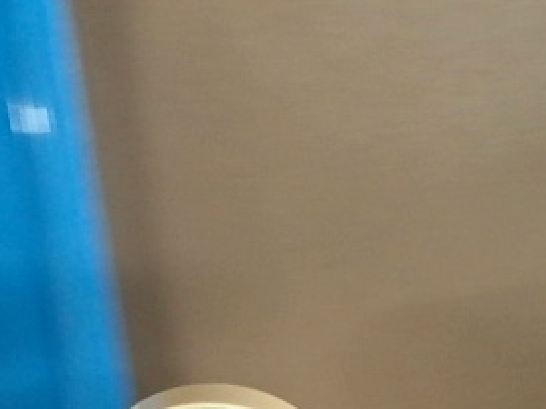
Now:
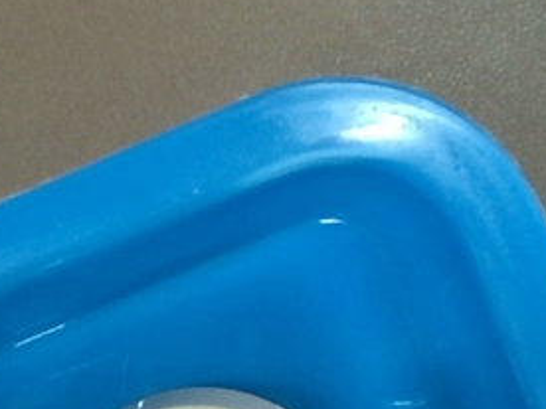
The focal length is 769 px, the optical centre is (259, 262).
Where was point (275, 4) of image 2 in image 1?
out of view
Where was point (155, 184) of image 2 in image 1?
out of view
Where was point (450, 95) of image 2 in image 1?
out of view
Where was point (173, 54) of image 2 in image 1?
out of view
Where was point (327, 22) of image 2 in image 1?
out of view
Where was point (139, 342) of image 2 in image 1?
out of view
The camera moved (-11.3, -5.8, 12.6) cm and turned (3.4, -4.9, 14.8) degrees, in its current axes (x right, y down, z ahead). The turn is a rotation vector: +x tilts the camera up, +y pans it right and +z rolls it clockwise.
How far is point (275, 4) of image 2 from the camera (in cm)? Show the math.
In image 1: out of view, so can't triangulate
Estimated depth: about 15.6 cm
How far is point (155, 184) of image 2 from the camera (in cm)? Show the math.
In image 1: out of view, so can't triangulate
Estimated depth: about 12.5 cm
